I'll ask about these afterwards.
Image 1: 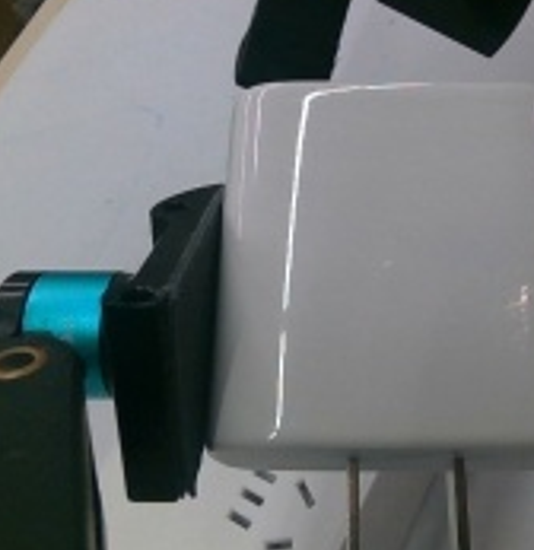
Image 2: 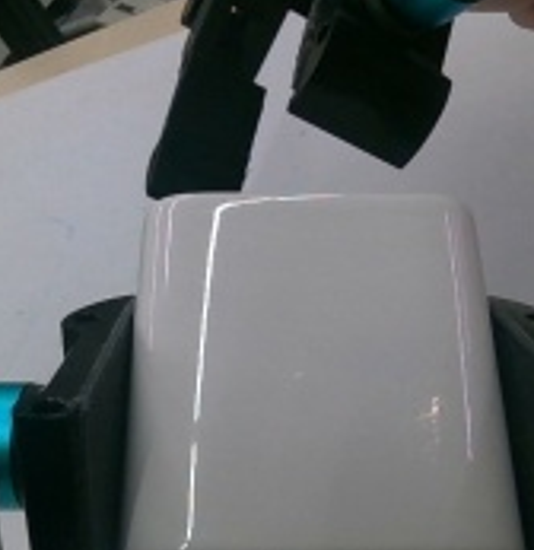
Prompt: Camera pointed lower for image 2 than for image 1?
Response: no

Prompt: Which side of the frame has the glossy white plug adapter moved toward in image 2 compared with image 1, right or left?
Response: left

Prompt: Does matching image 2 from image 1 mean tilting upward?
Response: yes

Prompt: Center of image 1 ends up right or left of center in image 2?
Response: left

